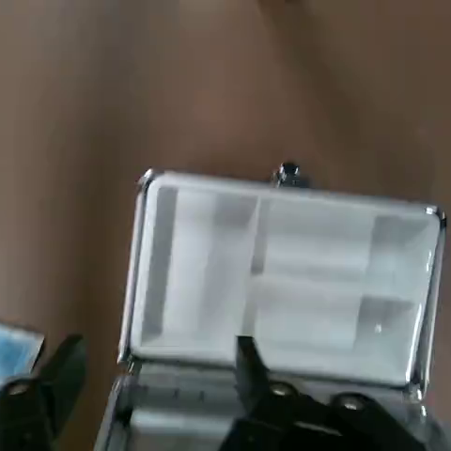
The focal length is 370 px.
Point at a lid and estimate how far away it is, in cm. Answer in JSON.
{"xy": [320, 274], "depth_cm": 29.1}
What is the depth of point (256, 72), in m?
0.411
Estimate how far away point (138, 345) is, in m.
0.267
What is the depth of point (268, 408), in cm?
9.4
